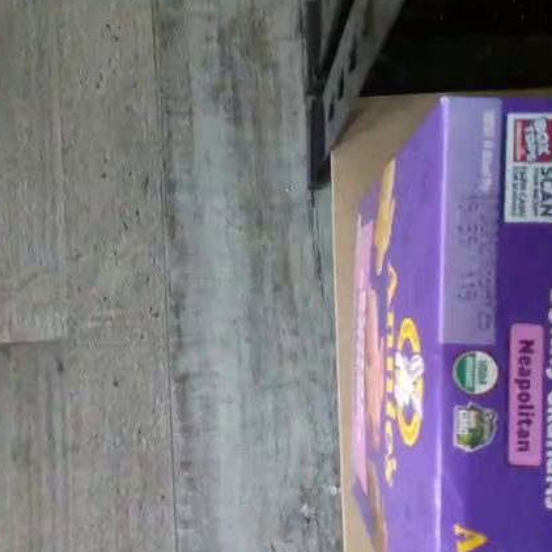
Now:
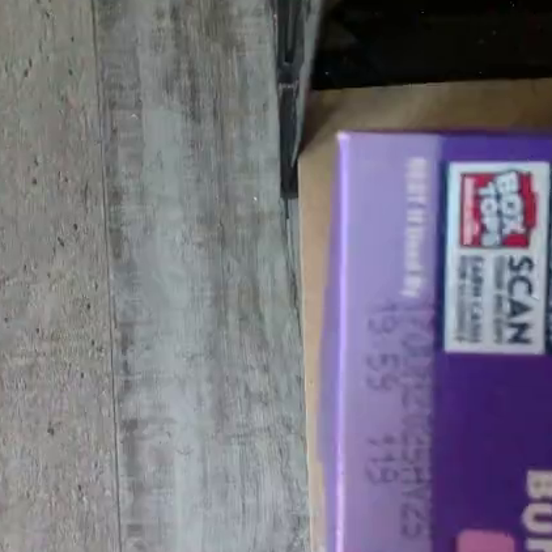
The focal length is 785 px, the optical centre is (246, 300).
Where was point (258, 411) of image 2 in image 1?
[288, 366]
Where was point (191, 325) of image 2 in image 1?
[233, 294]
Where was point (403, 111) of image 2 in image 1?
[414, 114]
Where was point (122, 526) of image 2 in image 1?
[175, 463]
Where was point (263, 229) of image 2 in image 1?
[293, 215]
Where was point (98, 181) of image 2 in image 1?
[157, 175]
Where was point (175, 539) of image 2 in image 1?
[220, 474]
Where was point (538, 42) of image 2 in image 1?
[519, 59]
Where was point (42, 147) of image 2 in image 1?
[110, 146]
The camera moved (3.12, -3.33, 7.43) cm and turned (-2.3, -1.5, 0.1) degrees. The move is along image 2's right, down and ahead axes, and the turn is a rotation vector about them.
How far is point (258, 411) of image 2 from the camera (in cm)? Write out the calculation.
In image 1: (288, 366)
Lens distortion: small
With the camera's turn undone = (288, 366) rotated by (2.3, 1.5, -0.1) degrees = (309, 334)
Shift in y = 334 - 411 = -77 px
Pixels from centre = 334 - 300 = 34 px
Depth = (focal length · move down - pixels from centre · move ahead) / shift = (785 · (-3.33) - 34 · 7.43) / (-77) = (-2614.05 - 252.62) / (-77) = -2866.67 / (-77) = 37.2 cm
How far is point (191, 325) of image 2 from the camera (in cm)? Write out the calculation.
In image 1: (233, 294)
Lens distortion: small
With the camera's turn undone = (233, 294) rotated by (2.3, 1.5, -0.1) degrees = (254, 262)
Shift in x = 254 - 191 = 63 px
Pixels from centre = 254 - 246 = 8 px
Depth = (focal length · move right - pixels from centre · move ahead) / shift = (785 · 3.12 - 8 · 7.43) / 63 = (2449.2 - 59.44) / 63 = 2389.76 / 63 = 37.9 cm
